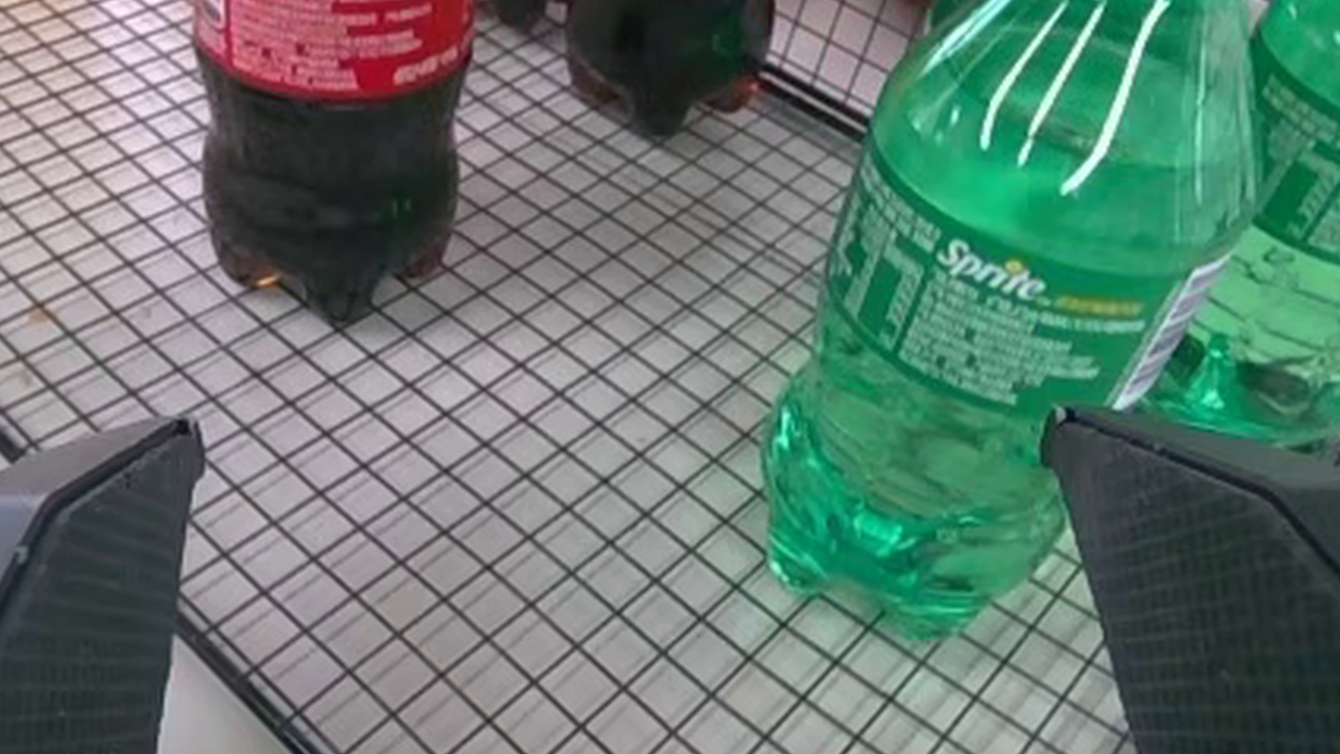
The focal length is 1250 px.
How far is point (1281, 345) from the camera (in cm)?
28.1
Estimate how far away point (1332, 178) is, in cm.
24.9
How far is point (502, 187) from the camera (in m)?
0.365
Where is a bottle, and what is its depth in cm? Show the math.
Location: (1051, 197)
Opposite edges: (882, 92), (1204, 285)
Span in pixels = √((1204 - 882)² + (285 - 92)²) = 375 px
True span ≈ 6.1 cm
Depth = focal length · true span / span in pixels = 1250 · 6.1 / 375 = 20.3 cm
